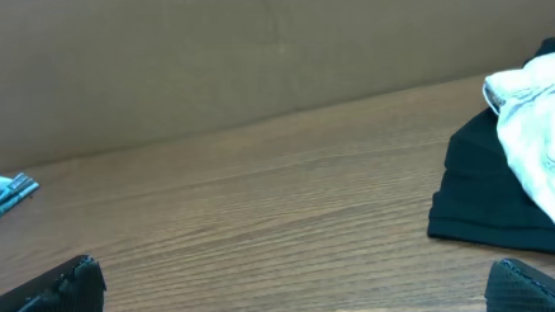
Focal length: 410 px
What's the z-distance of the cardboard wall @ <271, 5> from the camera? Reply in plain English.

Somewhere near 0.558 metres.

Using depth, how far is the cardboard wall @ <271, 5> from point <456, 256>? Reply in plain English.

That's roughly 0.401 metres.

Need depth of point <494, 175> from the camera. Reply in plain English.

0.371 metres, roughly.

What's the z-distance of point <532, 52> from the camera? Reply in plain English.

Point <532, 52> sits about 0.556 metres away.

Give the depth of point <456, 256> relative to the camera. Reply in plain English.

I'd estimate 0.319 metres.

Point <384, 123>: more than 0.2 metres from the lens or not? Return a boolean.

true

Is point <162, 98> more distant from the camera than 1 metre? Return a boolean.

false

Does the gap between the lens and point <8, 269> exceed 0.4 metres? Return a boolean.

true

